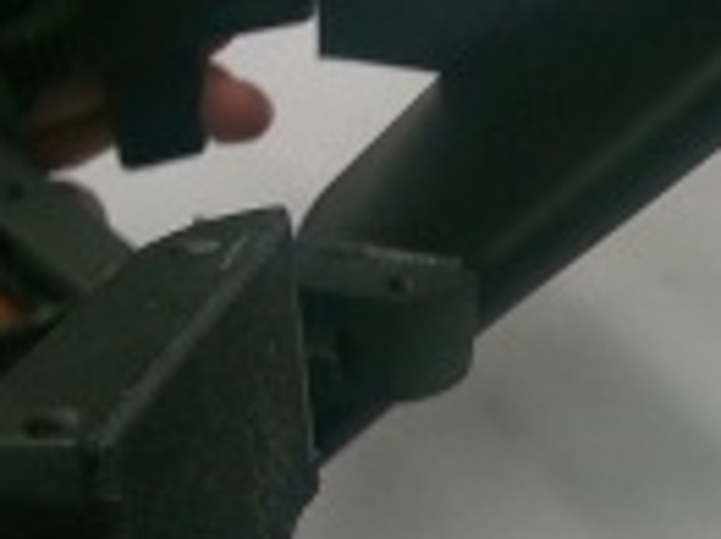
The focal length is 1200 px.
lens-to-case at (x=674, y=35) distance: 161mm.
depth to the surface at (x=437, y=101): 230mm.
viewer distance to the surface at (x=371, y=470): 299mm.
the surface at (x=459, y=13) depth: 233mm.
foreground pick, the surface at (x=591, y=206) vs the surface at (x=112, y=497): The surface at (x=112, y=497).
